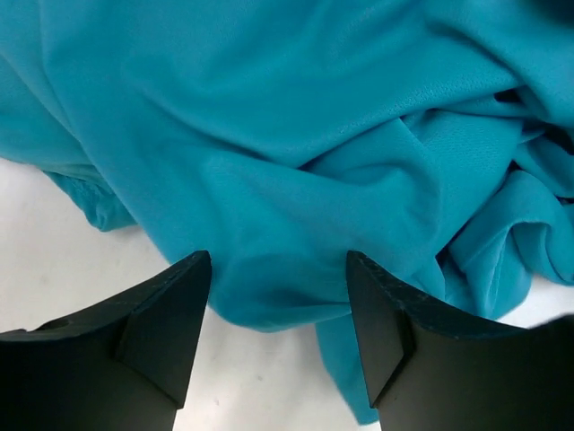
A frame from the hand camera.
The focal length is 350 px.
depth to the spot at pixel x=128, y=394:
7.8 cm
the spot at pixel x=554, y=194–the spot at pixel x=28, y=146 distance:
24.2 cm
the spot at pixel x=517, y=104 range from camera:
13.6 cm
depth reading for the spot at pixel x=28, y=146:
16.6 cm
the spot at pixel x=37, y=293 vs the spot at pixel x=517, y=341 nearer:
the spot at pixel x=517, y=341
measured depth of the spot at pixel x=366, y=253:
14.5 cm
